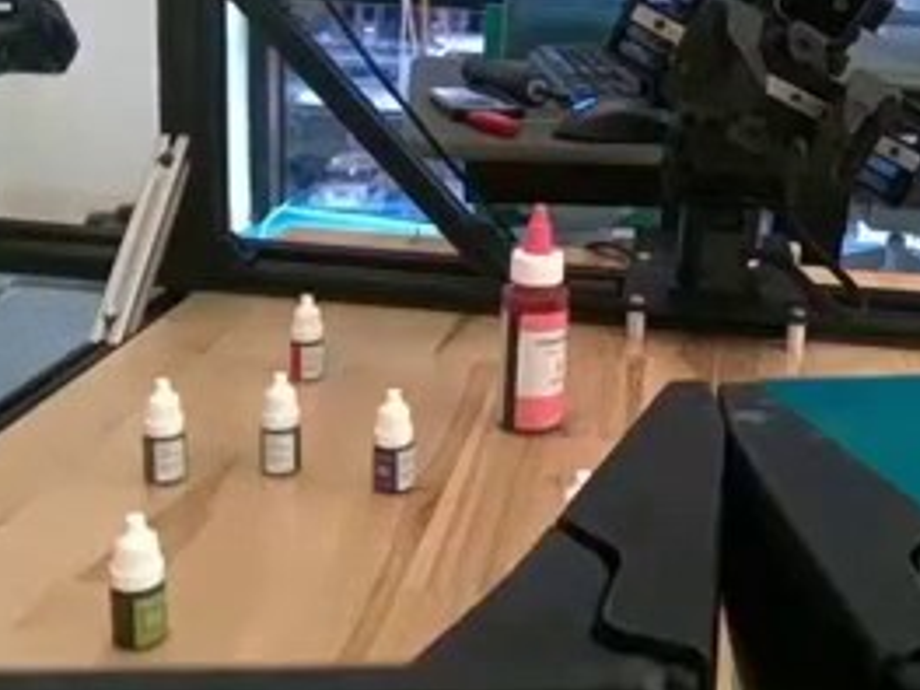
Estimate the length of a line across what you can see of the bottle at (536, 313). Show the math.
True span ≈ 11.7 cm
Edge pixels: (536, 208), (536, 432)
Span in pixels = 432 - 208 = 224 px
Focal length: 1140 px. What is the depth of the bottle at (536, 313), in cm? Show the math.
Distance from the camera = focal length · true span / span in pixels = 1140 · 11.7 / 224 = 59.5 cm
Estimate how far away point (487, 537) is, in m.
0.495
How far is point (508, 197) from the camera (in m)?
1.044
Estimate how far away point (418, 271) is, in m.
0.802
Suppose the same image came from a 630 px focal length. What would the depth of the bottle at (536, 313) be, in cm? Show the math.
Distance from the camera = focal length · true span / span in pixels = 630 · 11.7 / 224 = 32.9 cm
